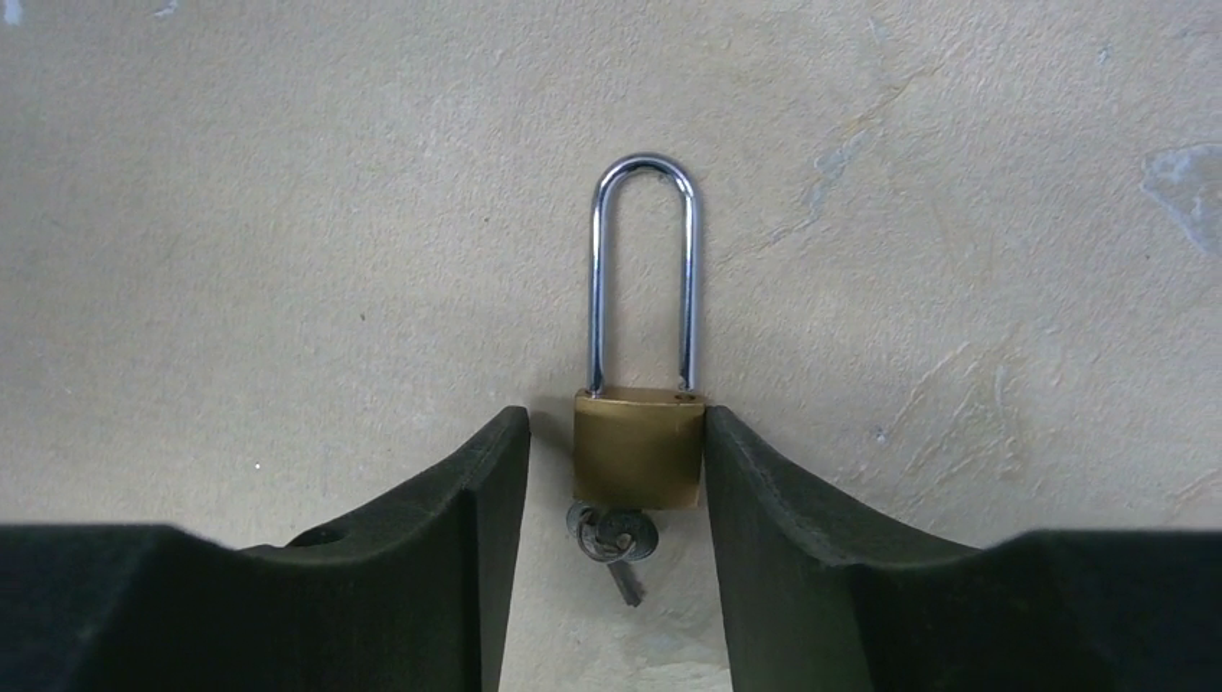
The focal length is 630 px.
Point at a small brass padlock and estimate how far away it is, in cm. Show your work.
Pixel: (639, 426)
Endpoints: (635, 508), (650, 155)
Apparent size = sqrt((650 - 635)^2 + (508 - 155)^2) = 353 px
Physical size: about 8.0 cm
Depth = focal length * physical size / apparent size = 630 * 8.0 / 353 = 14.3 cm
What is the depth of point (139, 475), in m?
0.169
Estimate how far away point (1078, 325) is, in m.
0.141
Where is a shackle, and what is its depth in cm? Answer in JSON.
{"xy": [643, 162], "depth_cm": 13.8}
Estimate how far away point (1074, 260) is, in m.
0.137
